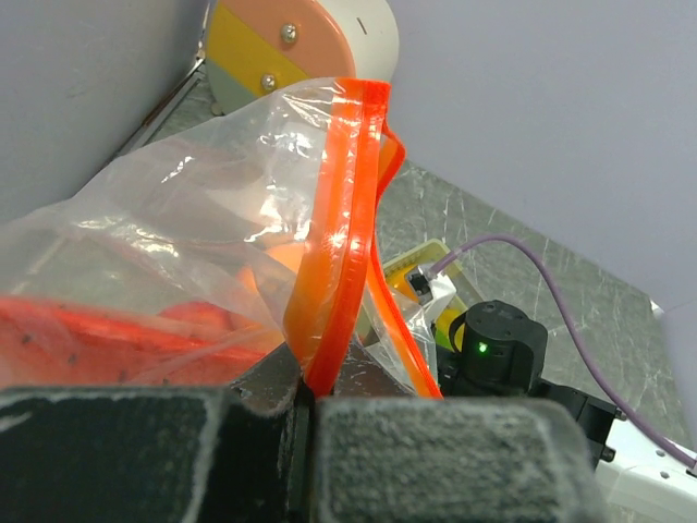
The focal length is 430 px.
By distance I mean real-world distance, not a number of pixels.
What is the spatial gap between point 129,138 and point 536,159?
27.47 inches

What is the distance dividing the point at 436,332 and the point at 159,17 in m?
0.55

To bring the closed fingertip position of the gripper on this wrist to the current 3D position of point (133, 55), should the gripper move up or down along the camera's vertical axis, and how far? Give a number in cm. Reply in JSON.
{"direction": "up", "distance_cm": 27.0}

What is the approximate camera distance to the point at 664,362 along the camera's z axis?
2.999 ft

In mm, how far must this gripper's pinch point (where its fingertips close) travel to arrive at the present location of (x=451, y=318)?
509

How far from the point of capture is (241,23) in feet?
1.79

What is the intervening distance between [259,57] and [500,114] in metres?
0.43

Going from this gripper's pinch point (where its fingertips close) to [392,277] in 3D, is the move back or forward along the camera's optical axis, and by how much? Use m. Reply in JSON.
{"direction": "forward", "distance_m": 0.458}

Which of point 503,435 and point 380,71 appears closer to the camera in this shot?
point 503,435

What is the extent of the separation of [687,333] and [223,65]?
1.11 meters

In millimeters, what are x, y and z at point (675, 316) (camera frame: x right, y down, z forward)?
(785, 125, 1007)

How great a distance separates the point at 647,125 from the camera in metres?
0.70

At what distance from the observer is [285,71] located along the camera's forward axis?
55.9cm

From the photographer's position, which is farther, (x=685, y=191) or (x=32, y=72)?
(x=685, y=191)

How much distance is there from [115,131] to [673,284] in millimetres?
1166

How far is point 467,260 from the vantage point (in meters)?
0.79

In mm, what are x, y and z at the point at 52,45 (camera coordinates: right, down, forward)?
(-246, -183, 353)

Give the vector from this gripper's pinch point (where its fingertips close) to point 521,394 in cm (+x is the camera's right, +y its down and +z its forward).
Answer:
(15.5, 9.9, 23.1)

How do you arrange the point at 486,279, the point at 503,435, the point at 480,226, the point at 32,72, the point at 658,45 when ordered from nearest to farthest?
the point at 503,435 < the point at 32,72 < the point at 658,45 < the point at 486,279 < the point at 480,226

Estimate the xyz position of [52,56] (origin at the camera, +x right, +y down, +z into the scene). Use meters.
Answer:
(-0.251, -0.177, 0.359)

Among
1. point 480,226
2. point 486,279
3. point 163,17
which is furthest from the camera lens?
point 480,226

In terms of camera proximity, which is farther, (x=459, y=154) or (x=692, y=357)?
(x=692, y=357)

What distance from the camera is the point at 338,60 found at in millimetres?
522

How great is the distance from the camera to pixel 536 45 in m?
0.64

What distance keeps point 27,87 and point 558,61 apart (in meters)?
0.69

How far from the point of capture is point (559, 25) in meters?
0.62

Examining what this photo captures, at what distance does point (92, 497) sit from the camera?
1.31 inches
